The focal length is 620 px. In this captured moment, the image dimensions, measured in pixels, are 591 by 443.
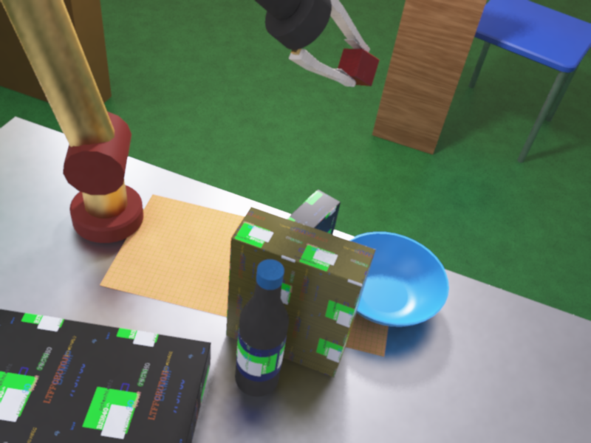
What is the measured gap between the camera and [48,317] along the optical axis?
81.3 centimetres

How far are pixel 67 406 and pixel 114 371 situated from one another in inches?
2.66

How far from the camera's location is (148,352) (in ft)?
2.603

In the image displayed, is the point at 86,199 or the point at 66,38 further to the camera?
the point at 86,199

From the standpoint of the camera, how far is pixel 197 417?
796 millimetres

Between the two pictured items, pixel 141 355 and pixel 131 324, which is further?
pixel 131 324

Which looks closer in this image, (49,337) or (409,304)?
(49,337)

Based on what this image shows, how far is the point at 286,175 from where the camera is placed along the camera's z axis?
234.1 cm

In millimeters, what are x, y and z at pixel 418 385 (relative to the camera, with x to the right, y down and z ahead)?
(173, 231, 867)

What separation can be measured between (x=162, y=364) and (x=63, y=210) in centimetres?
37.8

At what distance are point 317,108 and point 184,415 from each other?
206.4 cm

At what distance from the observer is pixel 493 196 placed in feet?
7.835

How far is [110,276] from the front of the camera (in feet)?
3.079

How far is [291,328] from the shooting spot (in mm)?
819

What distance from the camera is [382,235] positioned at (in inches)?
39.39

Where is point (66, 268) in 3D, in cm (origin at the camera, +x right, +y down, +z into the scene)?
(-34.9, 7.1, 94.1)

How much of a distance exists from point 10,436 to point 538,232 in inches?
78.82

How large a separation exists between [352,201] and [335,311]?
153.7 centimetres

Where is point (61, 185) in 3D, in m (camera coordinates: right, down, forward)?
(-0.402, -0.062, 1.062)

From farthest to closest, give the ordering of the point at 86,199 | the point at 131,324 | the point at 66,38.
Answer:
the point at 86,199 → the point at 131,324 → the point at 66,38

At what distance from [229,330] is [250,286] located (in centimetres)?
11.6

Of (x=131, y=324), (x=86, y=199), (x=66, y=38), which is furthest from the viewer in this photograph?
(x=86, y=199)

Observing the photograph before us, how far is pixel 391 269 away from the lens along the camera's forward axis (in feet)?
3.291
